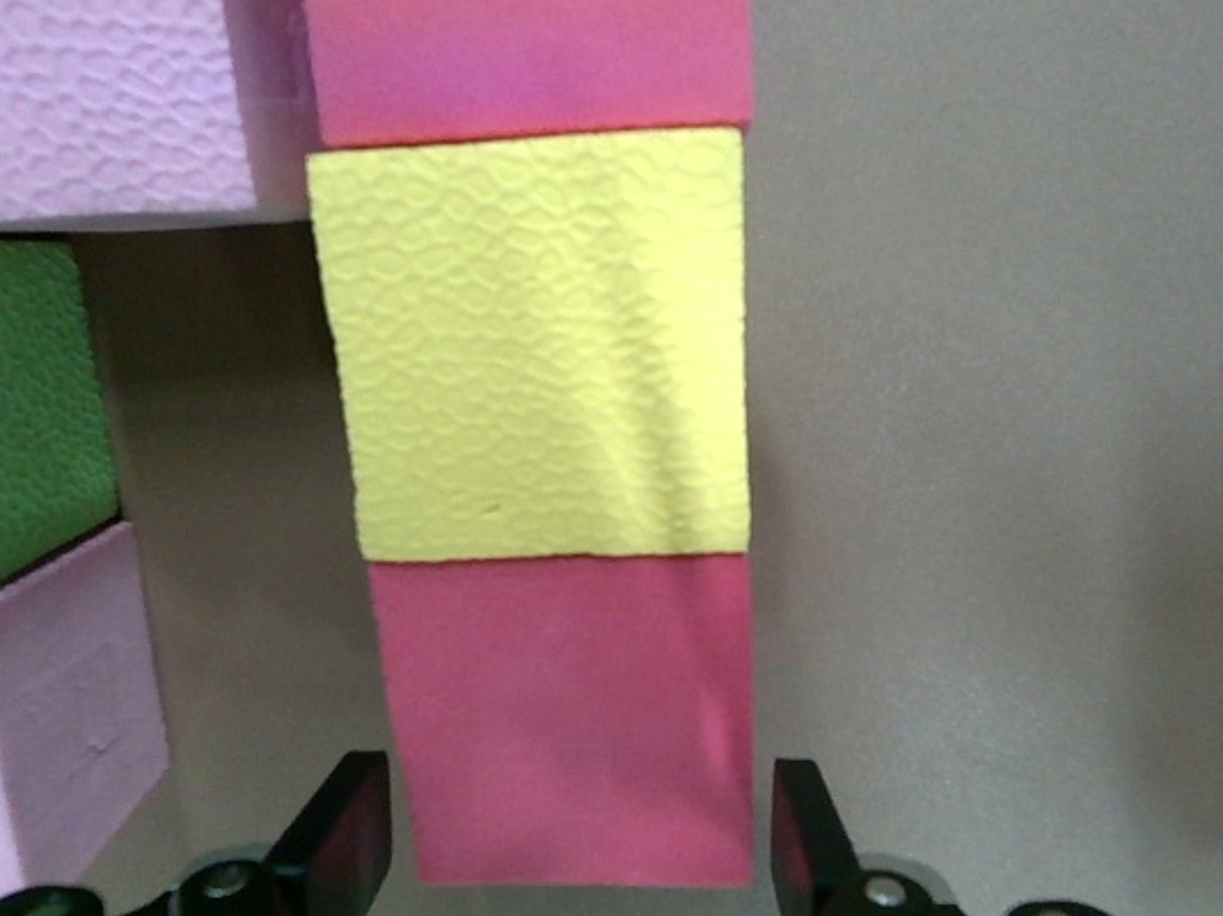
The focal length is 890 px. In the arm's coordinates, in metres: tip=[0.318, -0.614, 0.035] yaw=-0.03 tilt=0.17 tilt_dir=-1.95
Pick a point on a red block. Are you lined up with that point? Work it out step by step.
Red block: at (566, 717)
Going straight down, the gripper lands at: (581, 821)
Error right in the image ≈ 0.000 m
Error up in the image ≈ 0.029 m
Image right, in the arm's axes = (cos(yaw), sin(yaw)) = (cos(-0.03), sin(-0.03)) = (1.000, -0.030)
Image up, in the arm's axes = (-sin(yaw), cos(yaw)) = (0.030, 1.000)
Move = error right × image right + error up × image up = 0.000 × (1.000, -0.030) + 0.029 × (0.030, 1.000) = (0.001, 0.029) m
Target = tip + move = (0.318, -0.614) + (0.001, 0.029) = (0.319, -0.585) m
Distance to move = √(0.001² + 0.029²) = 0.029 m
Lined up (within 0.02 m)? 0.029 ≥ 0.02, so no
